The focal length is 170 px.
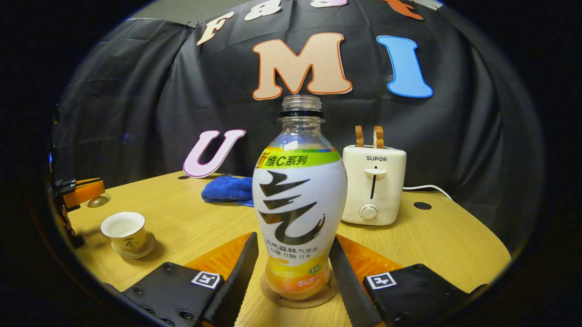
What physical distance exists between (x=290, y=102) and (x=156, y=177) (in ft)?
3.086

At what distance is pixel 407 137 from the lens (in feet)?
1.428

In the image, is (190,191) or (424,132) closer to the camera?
(424,132)

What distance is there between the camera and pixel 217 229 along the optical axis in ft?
0.944

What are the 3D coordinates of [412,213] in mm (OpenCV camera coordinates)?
(300, 141, 316)

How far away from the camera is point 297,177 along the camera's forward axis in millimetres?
87

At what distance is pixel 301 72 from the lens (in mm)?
547

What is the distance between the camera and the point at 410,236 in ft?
0.746

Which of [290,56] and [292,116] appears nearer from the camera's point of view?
[292,116]

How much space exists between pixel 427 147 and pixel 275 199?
1.801 feet

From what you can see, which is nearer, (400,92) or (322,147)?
(322,147)

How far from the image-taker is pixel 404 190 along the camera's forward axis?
481mm

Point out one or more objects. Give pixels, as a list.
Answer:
- open teacup [124,231]
- water bottle [300,203]
- coaster [300,298]
- worktop [432,245]

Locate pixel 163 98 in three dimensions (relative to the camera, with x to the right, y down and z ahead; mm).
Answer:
(-902, -521, 837)

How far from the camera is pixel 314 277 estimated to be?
113 millimetres

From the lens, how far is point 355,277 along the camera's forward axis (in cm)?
7.1

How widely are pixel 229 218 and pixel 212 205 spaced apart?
4.00 inches

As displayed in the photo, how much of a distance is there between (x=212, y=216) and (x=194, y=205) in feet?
0.346
